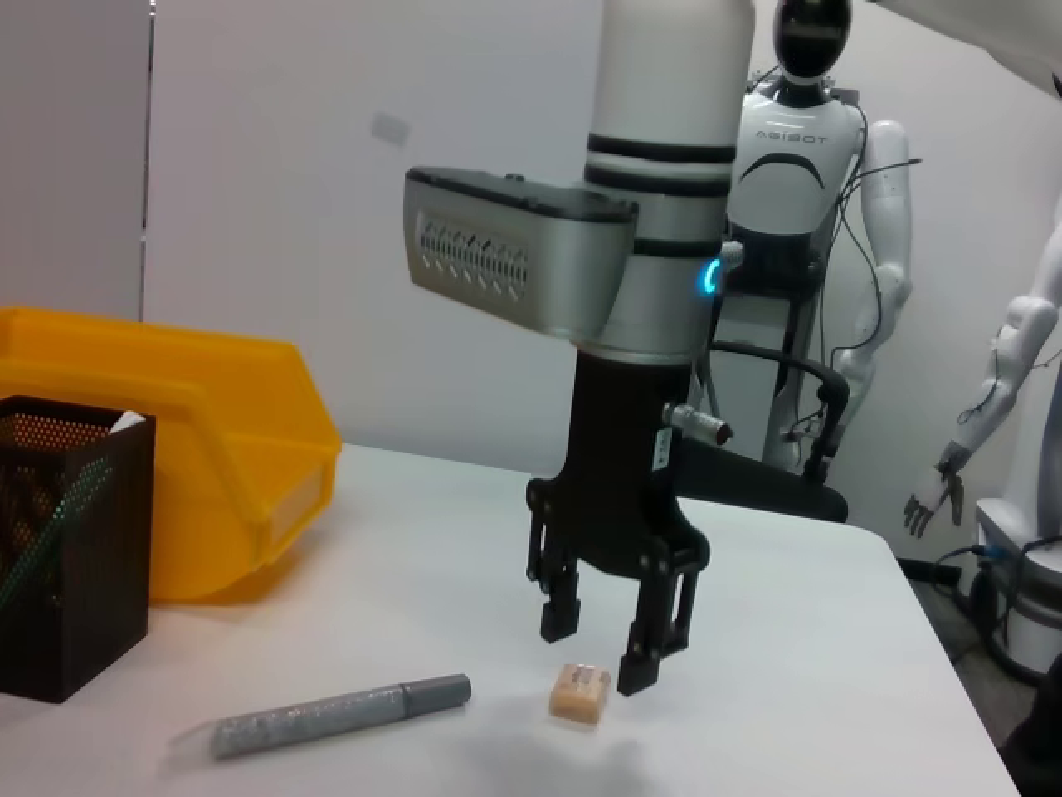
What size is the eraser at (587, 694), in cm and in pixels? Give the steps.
Real size ≈ 2.5 cm
Edges: (554, 686), (607, 700)
Size in pixels = √((607 − 554)² + (700 − 686)²) = 55 px
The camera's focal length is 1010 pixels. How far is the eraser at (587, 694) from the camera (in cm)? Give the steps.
Distance = focal length × real size / size in pixels = 1010 × 2.5 / 55 = 45.9 cm
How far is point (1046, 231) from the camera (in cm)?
260.7
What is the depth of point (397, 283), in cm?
85.0
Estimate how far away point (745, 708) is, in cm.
48.7
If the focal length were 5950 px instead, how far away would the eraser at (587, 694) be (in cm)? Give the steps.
Distance = focal length × real size / size in pixels = 5950 × 2.5 / 55 = 270.5 cm
